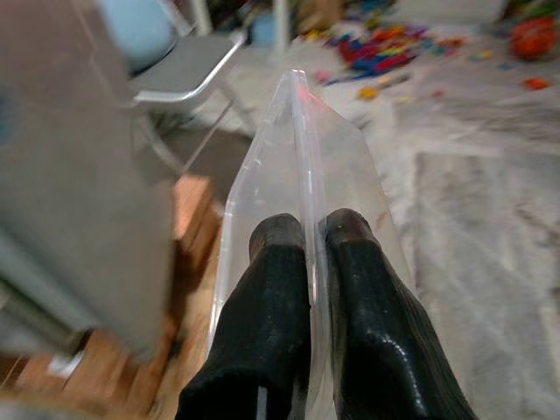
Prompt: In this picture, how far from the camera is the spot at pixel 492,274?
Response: 36.5 in.

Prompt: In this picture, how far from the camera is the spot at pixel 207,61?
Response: 37.2 in.

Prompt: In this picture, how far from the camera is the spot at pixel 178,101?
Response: 33.2 in.

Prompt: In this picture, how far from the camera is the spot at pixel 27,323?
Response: 19.6 in.

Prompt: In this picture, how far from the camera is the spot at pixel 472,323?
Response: 33.6 in.

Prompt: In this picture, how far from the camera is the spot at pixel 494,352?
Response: 32.2 in.

